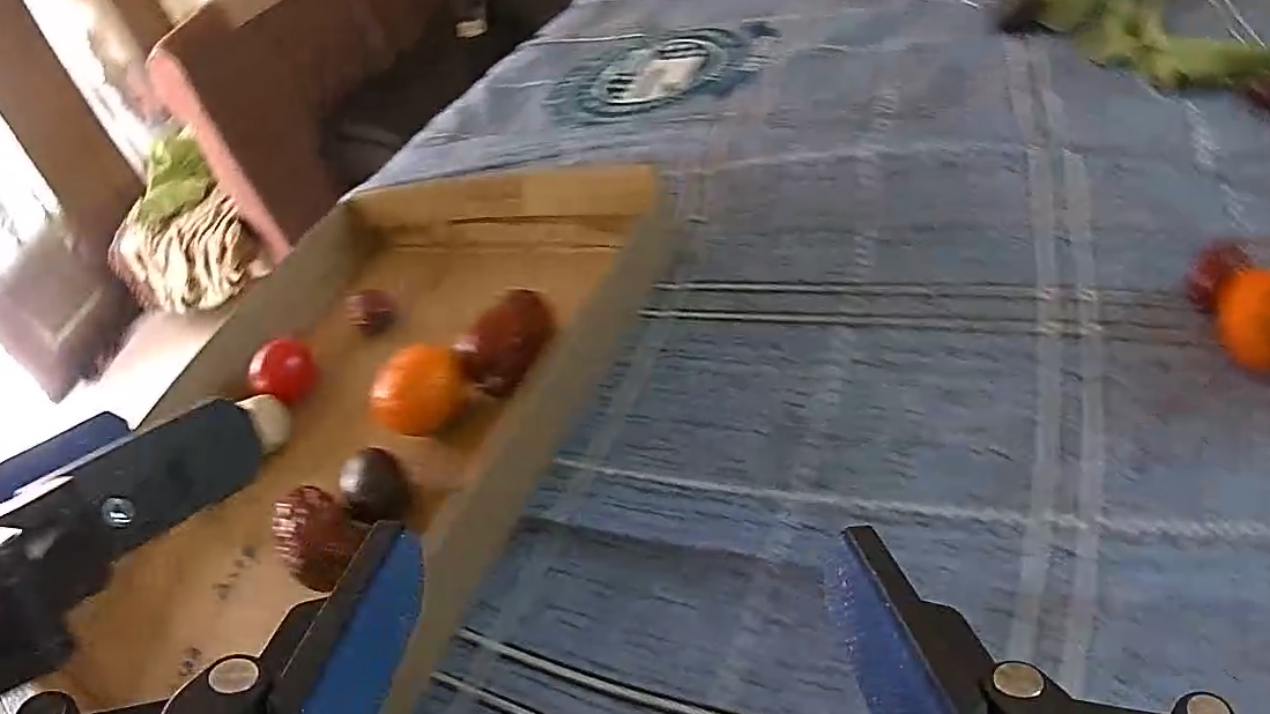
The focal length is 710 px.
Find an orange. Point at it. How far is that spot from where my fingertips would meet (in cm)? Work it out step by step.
Where the fingertips would meet: at (627, 541), depth ≈ 12.9 cm
Orange: at (416, 391), depth ≈ 24.2 cm
Ahead = object depth - fingertip depth = 24.2 - 12.9 = 11.3 cm
Right of the fingertips ≈ -7.3 cm
Down from the fingertips ≈ -2.1 cm
Total distance = √(ahead² + right² + down²) = √(11.3² + (-7.3)² + (-2.1)²) = 13.6 cm
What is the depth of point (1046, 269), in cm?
22.0
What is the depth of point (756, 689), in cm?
16.2
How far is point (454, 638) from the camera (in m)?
0.200
